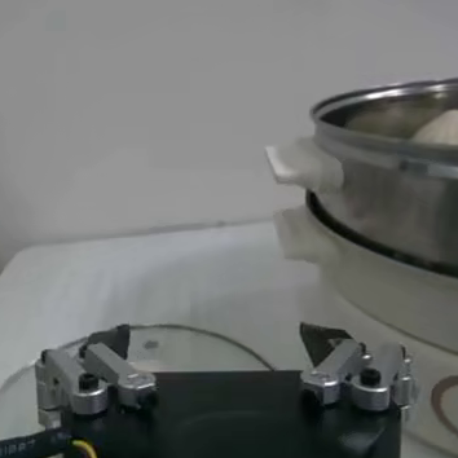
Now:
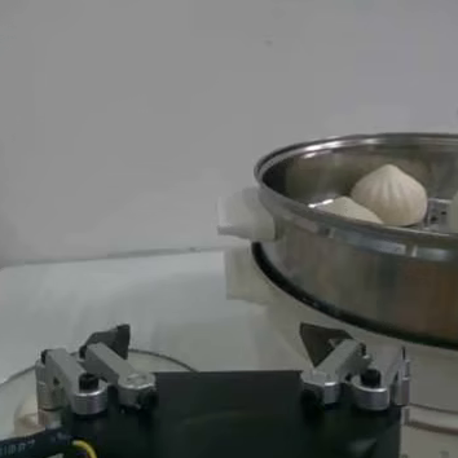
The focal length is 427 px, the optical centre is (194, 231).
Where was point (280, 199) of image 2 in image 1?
[347, 135]
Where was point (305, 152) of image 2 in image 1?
[358, 99]
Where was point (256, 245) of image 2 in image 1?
[313, 202]
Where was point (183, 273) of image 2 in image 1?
[214, 247]
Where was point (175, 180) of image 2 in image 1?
[202, 149]
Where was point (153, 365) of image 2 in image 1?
[194, 341]
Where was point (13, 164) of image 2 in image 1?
[31, 138]
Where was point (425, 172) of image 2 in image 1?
out of view
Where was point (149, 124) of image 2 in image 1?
[174, 89]
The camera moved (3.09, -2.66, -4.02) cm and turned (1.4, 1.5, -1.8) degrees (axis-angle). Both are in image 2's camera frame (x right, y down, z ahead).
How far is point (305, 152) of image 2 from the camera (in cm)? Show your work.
Match in image 1: (358, 99)
Lens distortion: small
Without the rotation = (358, 99) rotated by (-1.4, -1.5, 1.8) degrees = (348, 117)
Disparity in x = 348 - 305 = 43 px
Pixels from centre = 348 - 194 = 154 px
Depth = (focal length * move right - pixels from centre * move ahead) / disparity = (427 * 3.09 - 154 * (-4.02)) / 43 = (1319.43 - (-619.08)) / 43 = 1938.51 / 43 = 45.1 cm
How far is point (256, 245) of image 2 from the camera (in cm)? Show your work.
Match in image 1: (313, 202)
Lens distortion: small
Without the rotation = (313, 202) rotated by (-1.4, -1.5, 1.8) degrees = (302, 216)
Disparity in x = 302 - 256 = 46 px
Pixels from centre = 302 - 194 = 108 px
Depth = (focal length * move right - pixels from centre * move ahead) / disparity = (427 * 3.09 - 108 * (-4.02)) / 46 = (1319.43 - (-434.16)) / 46 = 1753.59 / 46 = 38.1 cm
